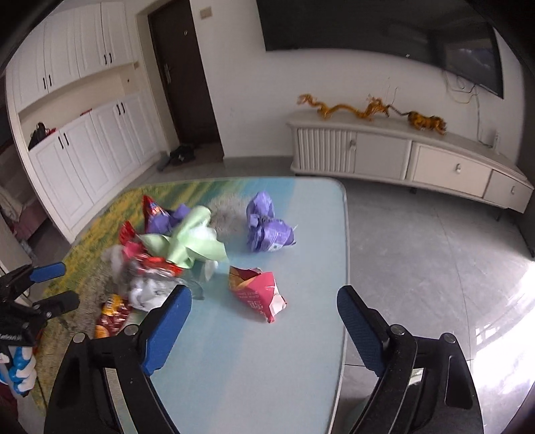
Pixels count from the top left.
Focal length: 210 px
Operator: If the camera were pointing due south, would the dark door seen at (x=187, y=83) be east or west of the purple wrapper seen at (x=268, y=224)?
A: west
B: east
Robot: B: east
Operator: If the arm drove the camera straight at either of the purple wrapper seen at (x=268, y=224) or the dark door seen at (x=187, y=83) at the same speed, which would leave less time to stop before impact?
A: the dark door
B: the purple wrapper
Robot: B: the purple wrapper
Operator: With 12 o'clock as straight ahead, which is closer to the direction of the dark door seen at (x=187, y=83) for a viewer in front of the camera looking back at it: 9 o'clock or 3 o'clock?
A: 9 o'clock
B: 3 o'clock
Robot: B: 3 o'clock
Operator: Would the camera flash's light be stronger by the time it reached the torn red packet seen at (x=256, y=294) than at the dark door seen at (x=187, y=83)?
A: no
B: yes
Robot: B: yes
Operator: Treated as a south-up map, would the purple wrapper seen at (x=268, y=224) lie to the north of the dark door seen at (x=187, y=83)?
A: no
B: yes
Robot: B: yes
